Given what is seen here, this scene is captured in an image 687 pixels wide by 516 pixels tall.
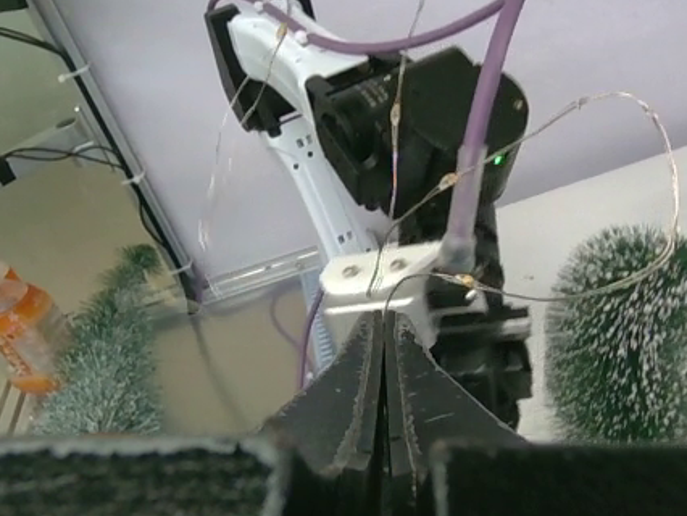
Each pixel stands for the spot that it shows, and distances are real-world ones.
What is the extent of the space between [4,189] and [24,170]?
0.121 feet

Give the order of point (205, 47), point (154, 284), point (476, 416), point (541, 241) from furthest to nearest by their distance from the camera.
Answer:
point (154, 284) > point (541, 241) > point (205, 47) > point (476, 416)

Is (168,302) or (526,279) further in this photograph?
(168,302)

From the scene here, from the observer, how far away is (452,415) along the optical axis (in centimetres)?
8.2

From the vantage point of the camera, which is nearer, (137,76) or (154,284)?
(137,76)

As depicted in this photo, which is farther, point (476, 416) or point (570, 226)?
point (570, 226)

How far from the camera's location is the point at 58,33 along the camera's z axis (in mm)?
778

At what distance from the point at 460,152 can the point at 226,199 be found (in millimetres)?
740

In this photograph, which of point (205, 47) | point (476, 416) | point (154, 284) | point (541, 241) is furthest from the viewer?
point (154, 284)

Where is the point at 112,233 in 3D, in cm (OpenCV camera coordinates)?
(-33.4, -3.7, 93.8)

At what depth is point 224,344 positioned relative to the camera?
3.015 feet

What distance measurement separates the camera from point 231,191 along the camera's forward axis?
0.961m

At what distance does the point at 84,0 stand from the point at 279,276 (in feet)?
1.518

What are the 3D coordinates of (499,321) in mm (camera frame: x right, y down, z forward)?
(71, 29, 283)

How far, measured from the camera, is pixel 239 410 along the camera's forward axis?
808mm

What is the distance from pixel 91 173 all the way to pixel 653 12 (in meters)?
0.841

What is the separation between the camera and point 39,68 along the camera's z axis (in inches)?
31.11

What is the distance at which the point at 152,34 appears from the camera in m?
0.812

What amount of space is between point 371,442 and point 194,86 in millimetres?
847

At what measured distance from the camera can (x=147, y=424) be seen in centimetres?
74.6

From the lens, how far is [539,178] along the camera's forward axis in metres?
1.029

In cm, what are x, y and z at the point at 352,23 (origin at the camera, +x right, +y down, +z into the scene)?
(1.2, -31.6, 84.3)

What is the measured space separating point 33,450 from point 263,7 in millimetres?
543
